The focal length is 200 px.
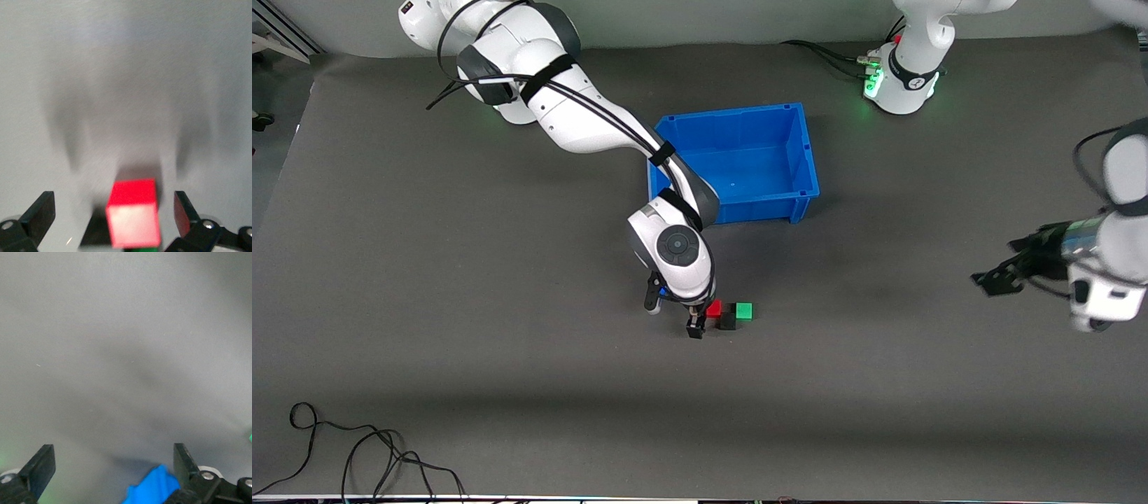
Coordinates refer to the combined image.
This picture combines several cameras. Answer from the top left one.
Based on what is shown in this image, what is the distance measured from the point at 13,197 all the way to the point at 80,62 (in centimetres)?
13.7

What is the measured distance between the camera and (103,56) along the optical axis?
0.491 feet

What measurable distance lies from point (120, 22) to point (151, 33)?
23 mm

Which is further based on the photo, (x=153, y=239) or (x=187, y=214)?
(x=153, y=239)

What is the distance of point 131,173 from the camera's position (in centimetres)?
16.9

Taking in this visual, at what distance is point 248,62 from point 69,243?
0.705 feet

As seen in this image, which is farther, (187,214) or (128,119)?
(128,119)

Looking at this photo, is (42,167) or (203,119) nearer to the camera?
(203,119)

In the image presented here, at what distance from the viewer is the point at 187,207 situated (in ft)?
0.40

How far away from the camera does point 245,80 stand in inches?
5.72

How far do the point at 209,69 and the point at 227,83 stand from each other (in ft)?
0.06

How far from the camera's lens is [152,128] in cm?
15.9

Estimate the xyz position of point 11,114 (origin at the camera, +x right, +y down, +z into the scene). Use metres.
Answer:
(-0.094, -0.010, 0.165)

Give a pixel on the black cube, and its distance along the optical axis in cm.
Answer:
[95,230], 16.9 cm

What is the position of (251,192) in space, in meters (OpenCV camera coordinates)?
(0.101, 0.054, 0.164)

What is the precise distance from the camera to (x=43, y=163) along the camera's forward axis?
0.568 feet

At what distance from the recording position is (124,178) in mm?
170

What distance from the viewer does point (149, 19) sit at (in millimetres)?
141

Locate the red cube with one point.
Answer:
[132, 218]
